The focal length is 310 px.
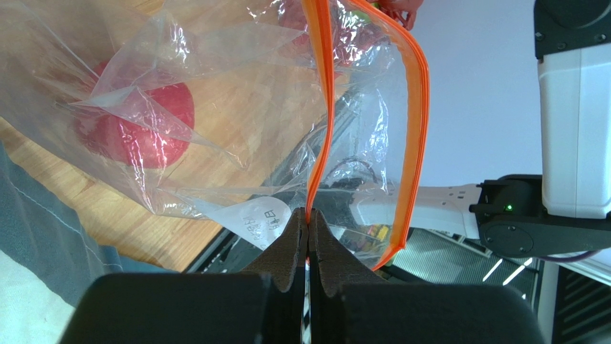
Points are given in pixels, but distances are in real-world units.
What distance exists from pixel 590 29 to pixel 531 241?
0.745ft

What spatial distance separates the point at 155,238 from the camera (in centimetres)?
35.4

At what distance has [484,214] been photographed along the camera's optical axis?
0.381 m

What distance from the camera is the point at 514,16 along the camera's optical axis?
51.7cm

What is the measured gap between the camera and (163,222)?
14.02 inches

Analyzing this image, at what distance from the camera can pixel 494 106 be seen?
0.623 metres

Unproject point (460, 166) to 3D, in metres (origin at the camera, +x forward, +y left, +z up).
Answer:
(0.768, -0.376, 0.021)

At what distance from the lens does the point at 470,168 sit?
757 millimetres

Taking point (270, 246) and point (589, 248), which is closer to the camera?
point (270, 246)

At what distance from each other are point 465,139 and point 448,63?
7.35 inches

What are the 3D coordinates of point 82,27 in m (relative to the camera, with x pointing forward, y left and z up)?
(0.216, 0.161, 0.104)

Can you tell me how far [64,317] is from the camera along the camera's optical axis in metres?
0.156

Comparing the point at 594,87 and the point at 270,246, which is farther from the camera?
the point at 594,87

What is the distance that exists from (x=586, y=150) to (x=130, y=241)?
45.8 cm

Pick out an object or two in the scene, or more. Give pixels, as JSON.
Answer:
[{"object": "orange zipper", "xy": [329, 108]}, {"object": "red round food", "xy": [140, 122]}]

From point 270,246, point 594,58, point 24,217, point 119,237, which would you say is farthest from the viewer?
point 119,237

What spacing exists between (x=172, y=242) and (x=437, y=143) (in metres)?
0.631

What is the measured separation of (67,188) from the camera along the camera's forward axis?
24.8 centimetres
